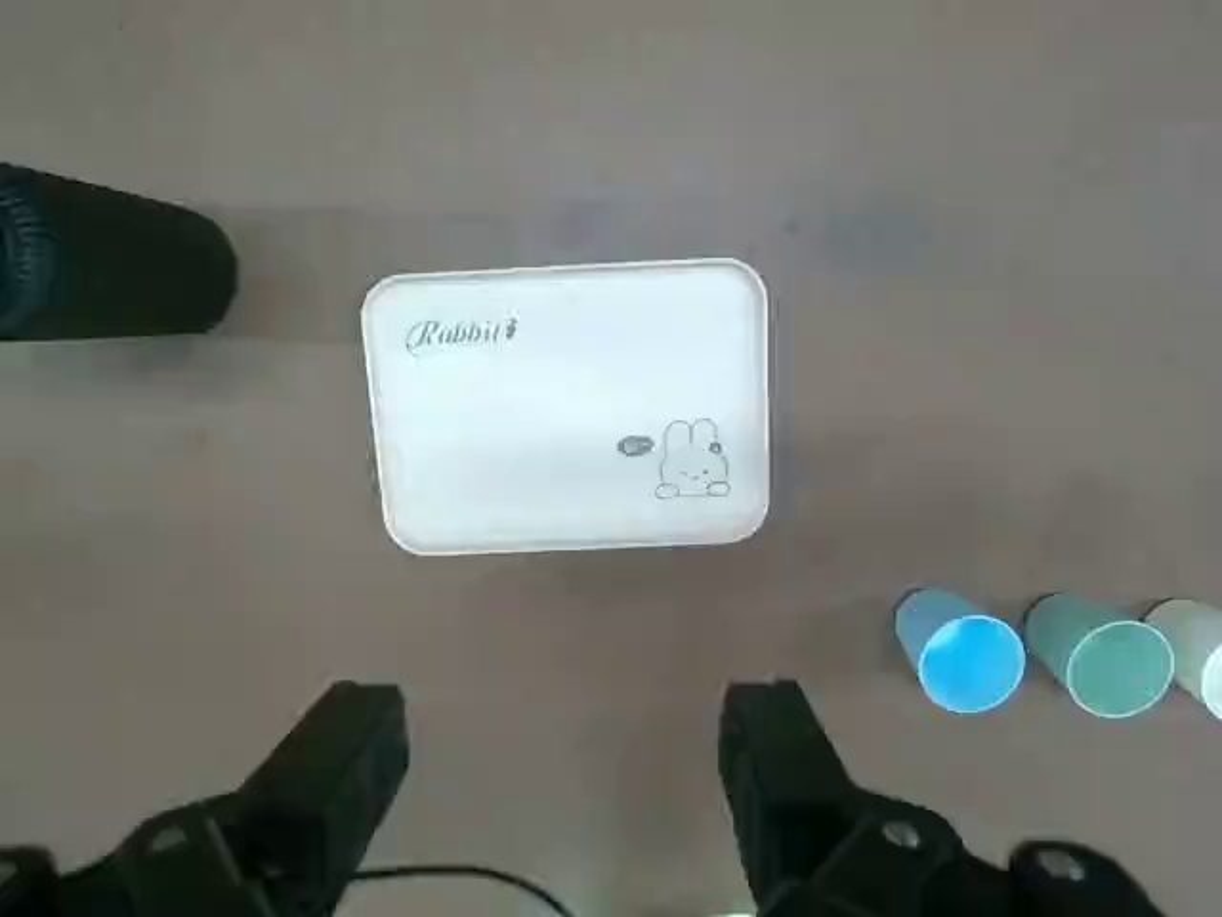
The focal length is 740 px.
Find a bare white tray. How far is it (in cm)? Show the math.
Position in the image: (564, 405)
Endpoints: (370, 415), (767, 399)
Span in pixels = sqrt((767 - 370)^2 + (415 - 399)^2) = 397 px
Real span ≈ 31.2 cm
Depth = focal length * real span / span in pixels = 740 * 31.2 / 397 = 58.2 cm
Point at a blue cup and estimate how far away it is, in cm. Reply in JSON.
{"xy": [959, 652], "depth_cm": 53.6}
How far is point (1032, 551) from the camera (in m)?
0.603
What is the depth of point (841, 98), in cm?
53.5
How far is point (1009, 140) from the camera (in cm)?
54.0
